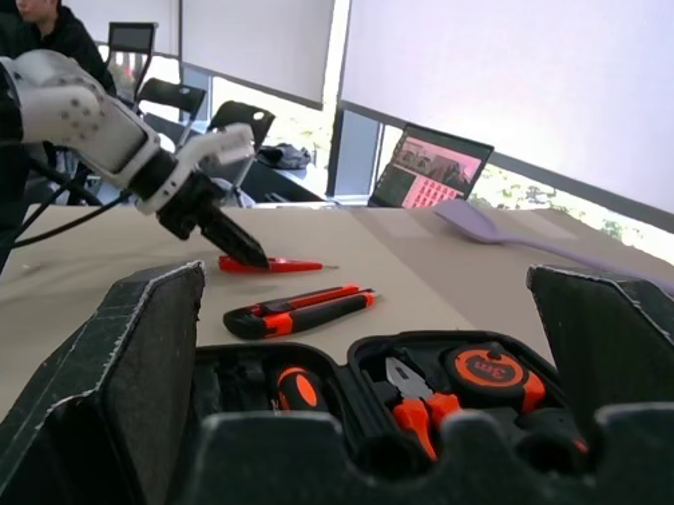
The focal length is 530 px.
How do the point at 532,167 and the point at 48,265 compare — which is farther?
the point at 532,167

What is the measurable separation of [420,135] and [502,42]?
0.257 meters

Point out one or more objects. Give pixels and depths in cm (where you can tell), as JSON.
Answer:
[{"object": "person", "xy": [39, 26]}, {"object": "open case", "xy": [420, 413], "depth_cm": 29.7}, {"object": "knife", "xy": [301, 310], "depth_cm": 42.4}, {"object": "pen", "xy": [293, 266], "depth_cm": 51.8}]

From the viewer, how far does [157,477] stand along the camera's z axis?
0.225 feet

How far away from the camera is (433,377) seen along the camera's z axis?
1.131ft

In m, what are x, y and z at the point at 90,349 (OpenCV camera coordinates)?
(-0.029, 0.012, 0.063)

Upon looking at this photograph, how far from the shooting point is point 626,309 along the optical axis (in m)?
0.073

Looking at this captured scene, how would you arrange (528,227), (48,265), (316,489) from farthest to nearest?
1. (528,227)
2. (48,265)
3. (316,489)

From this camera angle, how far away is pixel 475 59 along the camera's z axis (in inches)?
46.49

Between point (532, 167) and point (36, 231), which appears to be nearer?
point (36, 231)

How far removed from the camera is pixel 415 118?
1.367 m

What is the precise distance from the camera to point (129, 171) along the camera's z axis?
1.434ft

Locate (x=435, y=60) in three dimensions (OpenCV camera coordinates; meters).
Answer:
(0.242, -0.470, 1.293)

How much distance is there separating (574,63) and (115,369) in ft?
3.552

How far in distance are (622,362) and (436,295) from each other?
1.455ft

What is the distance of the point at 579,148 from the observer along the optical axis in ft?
3.166

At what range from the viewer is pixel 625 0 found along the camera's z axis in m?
0.882

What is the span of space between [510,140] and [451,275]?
64.4cm
